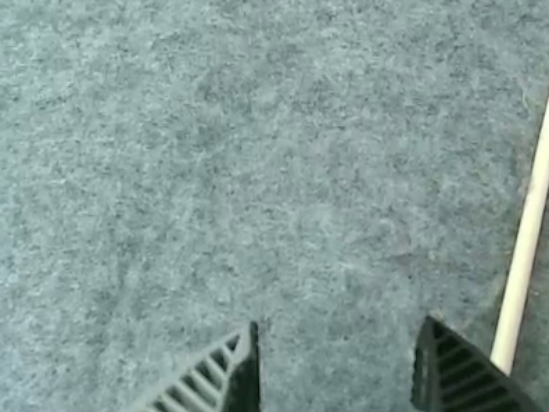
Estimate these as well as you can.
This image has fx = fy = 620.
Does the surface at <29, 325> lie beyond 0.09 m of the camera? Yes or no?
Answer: Yes.
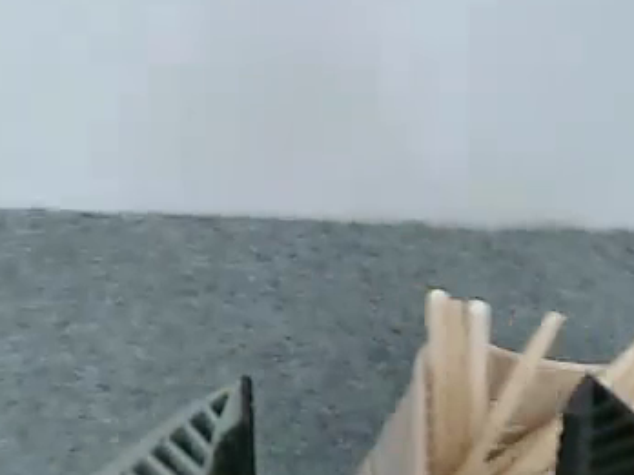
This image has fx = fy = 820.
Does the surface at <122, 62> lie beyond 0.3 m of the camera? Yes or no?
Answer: Yes.
